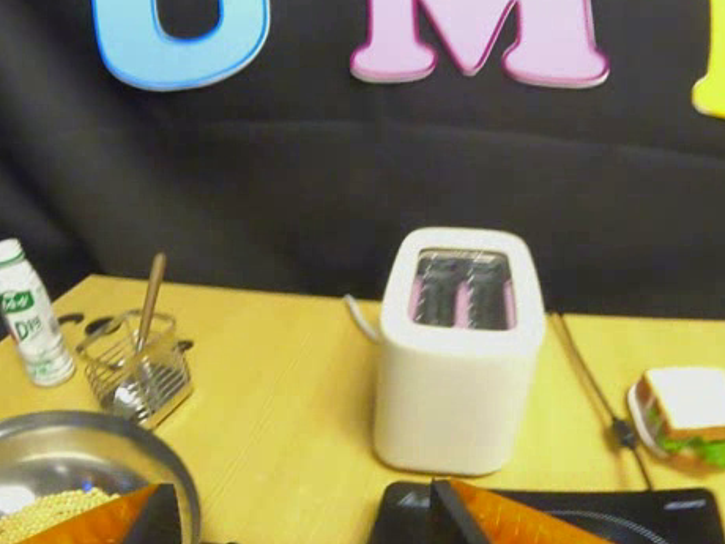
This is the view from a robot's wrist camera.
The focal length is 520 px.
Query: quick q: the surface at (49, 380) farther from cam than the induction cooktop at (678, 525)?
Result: Yes
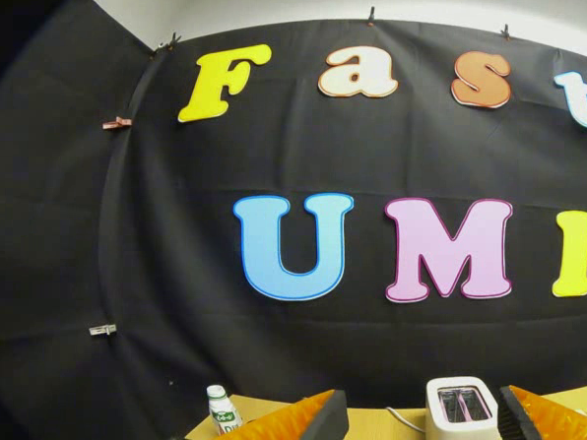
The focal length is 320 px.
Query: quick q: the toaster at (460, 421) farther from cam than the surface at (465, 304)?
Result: No
